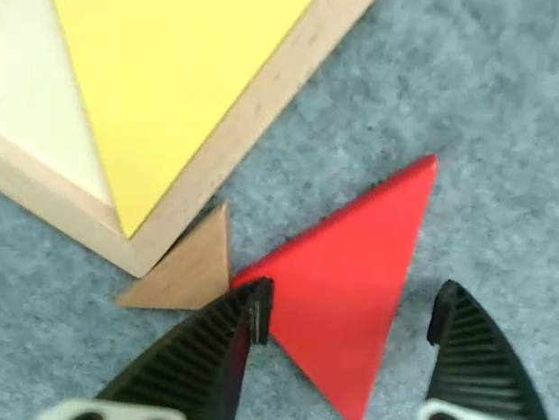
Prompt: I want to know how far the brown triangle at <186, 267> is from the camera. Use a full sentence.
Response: The distance between the lens and the brown triangle at <186, 267> is 11.7 centimetres.

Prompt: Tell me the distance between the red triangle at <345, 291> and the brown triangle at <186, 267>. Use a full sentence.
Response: The Euclidean distance from the red triangle at <345, 291> to the brown triangle at <186, 267> measures 4.6 centimetres.

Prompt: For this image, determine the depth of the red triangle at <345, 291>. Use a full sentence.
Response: The z-distance from the camera to the red triangle at <345, 291> is 11.5 centimetres.

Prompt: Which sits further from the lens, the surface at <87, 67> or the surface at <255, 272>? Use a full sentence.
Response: Between the surface at <255, 272> and the surface at <87, 67>, the one lying at greater depth is the surface at <255, 272>.

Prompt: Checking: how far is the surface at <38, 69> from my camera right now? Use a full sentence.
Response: From the lens, the surface at <38, 69> is about 9.9 centimetres away.

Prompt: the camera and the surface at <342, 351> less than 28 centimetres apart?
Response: yep

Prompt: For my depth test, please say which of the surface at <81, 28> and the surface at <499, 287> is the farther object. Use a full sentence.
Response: Measured from the camera, the farther of the surface at <81, 28> and the surface at <499, 287> is the surface at <499, 287>.

